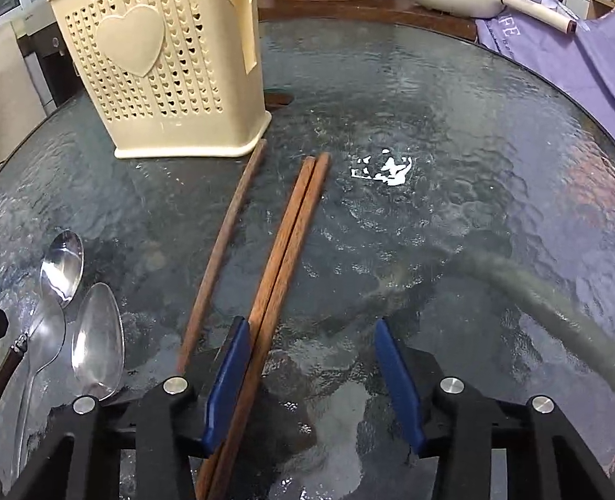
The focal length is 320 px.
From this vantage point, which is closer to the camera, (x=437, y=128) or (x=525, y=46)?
(x=437, y=128)

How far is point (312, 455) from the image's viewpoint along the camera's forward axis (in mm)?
105

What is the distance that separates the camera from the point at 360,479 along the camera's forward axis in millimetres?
97

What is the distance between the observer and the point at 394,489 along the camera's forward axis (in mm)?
93

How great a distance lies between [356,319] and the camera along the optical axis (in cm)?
14.0

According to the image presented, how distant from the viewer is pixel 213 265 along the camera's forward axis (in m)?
0.159

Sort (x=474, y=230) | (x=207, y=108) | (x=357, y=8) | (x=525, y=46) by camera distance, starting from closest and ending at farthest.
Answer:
1. (x=474, y=230)
2. (x=207, y=108)
3. (x=525, y=46)
4. (x=357, y=8)

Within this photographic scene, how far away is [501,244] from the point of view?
159 millimetres

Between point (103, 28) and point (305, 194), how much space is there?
17.6 cm

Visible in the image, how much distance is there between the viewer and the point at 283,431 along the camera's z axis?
11.1 cm

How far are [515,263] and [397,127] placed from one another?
0.461 feet

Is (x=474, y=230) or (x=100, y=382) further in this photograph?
(x=474, y=230)

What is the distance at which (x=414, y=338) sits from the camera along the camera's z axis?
132 mm

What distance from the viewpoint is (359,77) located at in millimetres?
299

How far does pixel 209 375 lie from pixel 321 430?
2.14 inches

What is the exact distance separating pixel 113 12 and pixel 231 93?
101mm

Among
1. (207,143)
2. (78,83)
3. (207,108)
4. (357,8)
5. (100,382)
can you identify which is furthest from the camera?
(78,83)

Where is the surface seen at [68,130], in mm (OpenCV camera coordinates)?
(-304, -148, 304)

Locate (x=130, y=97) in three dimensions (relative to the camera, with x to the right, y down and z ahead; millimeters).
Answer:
(-129, -109, 188)

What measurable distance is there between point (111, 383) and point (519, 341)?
194 millimetres

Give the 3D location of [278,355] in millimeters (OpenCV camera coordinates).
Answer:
(-12, 45, 132)

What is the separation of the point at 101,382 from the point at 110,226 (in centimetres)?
11.0

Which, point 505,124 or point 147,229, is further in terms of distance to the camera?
point 505,124
